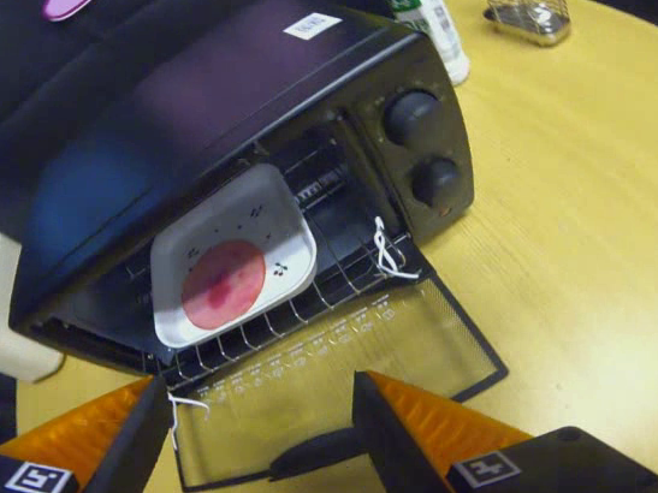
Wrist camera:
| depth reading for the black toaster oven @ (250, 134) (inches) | 7 |
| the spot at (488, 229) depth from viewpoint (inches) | 13 |
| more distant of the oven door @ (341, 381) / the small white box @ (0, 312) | small white box |
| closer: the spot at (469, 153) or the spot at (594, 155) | spot at (469, 153) |
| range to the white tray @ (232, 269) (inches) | 11 |
